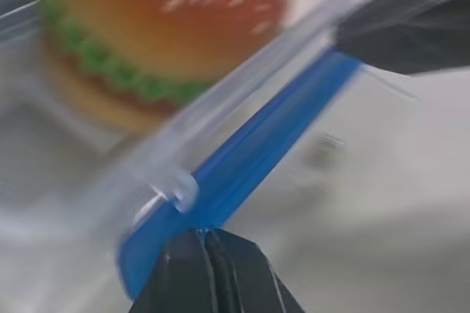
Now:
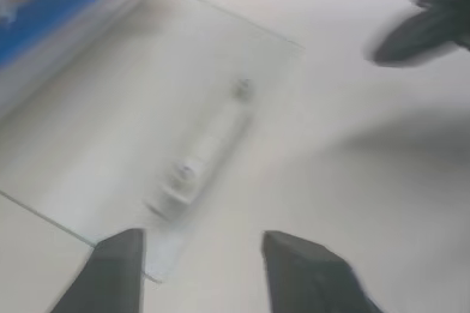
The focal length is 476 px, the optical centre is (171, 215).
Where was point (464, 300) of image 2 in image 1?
out of view
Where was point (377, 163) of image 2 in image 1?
out of view
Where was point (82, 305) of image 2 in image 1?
on the gripper
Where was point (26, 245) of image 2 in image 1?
out of view
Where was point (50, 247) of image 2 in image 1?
out of view
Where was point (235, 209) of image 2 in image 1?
out of view
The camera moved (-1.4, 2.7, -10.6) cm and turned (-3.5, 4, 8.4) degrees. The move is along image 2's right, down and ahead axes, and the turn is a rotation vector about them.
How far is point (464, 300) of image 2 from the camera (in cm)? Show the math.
Match in image 1: out of view, so can't triangulate
Depth by eye ≈ 26.3 cm
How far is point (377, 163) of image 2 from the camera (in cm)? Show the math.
Match in image 1: out of view, so can't triangulate
Depth by eye ≈ 31.1 cm
